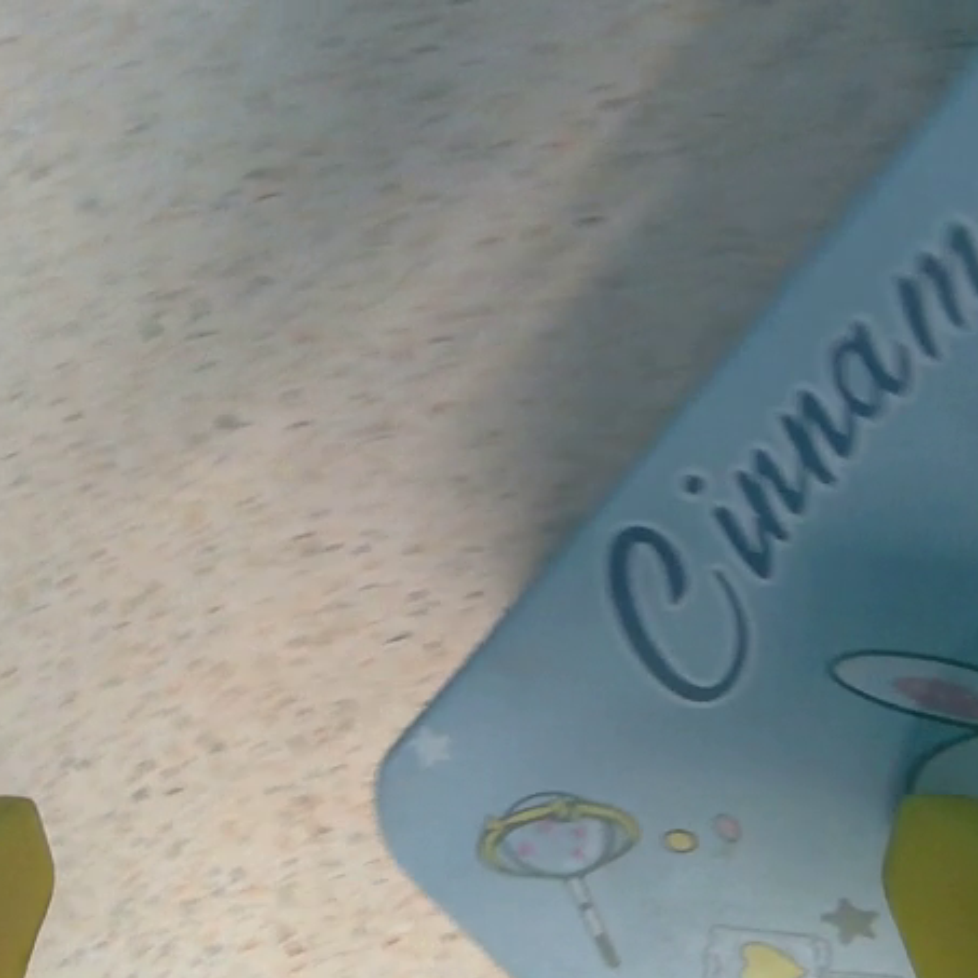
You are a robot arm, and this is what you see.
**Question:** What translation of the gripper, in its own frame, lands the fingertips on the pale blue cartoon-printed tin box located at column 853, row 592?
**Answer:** right by 1.6in, up by 1.0in and forward by 0.4in

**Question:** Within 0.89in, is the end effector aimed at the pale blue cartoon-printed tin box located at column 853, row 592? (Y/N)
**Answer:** N

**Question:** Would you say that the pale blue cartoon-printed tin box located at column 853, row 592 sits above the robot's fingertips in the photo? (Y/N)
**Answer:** Y

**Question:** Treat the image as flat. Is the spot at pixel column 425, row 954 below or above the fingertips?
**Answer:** below

